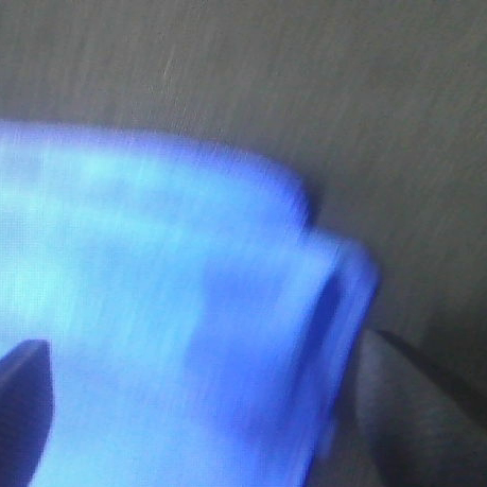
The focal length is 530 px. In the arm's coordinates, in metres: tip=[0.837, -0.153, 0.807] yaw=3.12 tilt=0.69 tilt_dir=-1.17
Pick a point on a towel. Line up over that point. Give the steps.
Towel: at (197, 315)
Where the gripper would land: (239, 374)
Error right in the picture ≈ -0.013 m
Error up in the picture ≈ 0.018 m
Picture right, in the arm's axes = (cos(yaw), sin(yaw)) = (cos(3.12), sin(3.12)) = (-1.000, 0.022)
Picture up, in the arm's axes = (-sin(yaw), cos(yaw)) = (-0.022, -1.000)
Move = error right × picture right + error up × picture up = -0.013 × (-1.000, 0.022) + 0.018 × (-0.022, -1.000) = (0.013, -0.018) m
Target = tip + move = (0.837, -0.153) + (0.013, -0.018) = (0.850, -0.171) m
Length of the move = √(0.013² + (-0.018)²) = 0.022 m
Lined up to begin with (within 0.02 m)? 0.022 ≥ 0.02, so no
